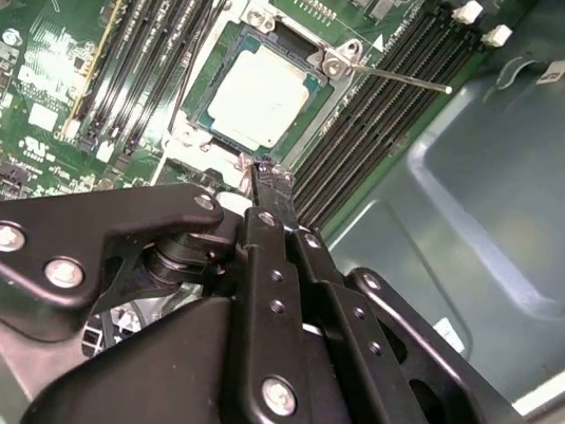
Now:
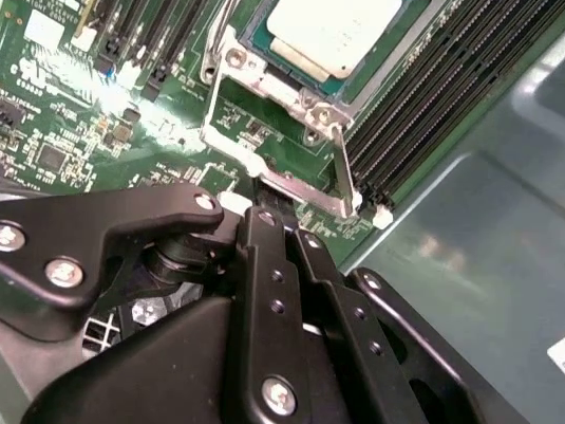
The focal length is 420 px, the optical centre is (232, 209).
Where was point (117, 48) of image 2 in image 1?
[96, 132]
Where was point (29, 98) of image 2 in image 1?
[33, 164]
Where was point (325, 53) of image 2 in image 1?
[254, 131]
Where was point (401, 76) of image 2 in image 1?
[318, 143]
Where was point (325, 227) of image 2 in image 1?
hidden
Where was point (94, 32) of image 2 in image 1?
[78, 123]
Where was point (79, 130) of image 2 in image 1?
[72, 185]
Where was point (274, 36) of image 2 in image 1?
[214, 119]
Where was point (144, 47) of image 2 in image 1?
[117, 128]
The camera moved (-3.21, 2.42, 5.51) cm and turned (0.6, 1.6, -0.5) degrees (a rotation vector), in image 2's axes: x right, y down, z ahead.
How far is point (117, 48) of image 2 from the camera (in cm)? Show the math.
In image 1: (96, 132)
Lens distortion: small
Corrected for the turn = (96, 132) rotated by (-0.6, -1.6, 0.5) degrees = (84, 135)
Disparity in y = 135 - 48 = 87 px
Pixels from centre = 135 - 209 = -74 px
Depth = (focal length * move down - pixels from centre * move ahead) / disparity = (420 * 2.42 - (-74) * 5.51) / 87 = (1016.4 - (-407.74)) / 87 = 1424.14 / 87 = 16.4 cm
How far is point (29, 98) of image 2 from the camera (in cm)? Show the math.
In image 1: (33, 164)
Lens distortion: small
Corrected for the turn = (33, 164) rotated by (-0.6, -1.6, 0.5) degrees = (19, 166)
Disparity in y = 166 - 98 = 68 px
Pixels from centre = 166 - 209 = -43 px
Depth = (focal length * move down - pixels from centre * move ahead) / disparity = (420 * 2.42 - (-43) * 5.51) / 68 = (1016.4 - (-236.93)) / 68 = 1253.33 / 68 = 18.4 cm
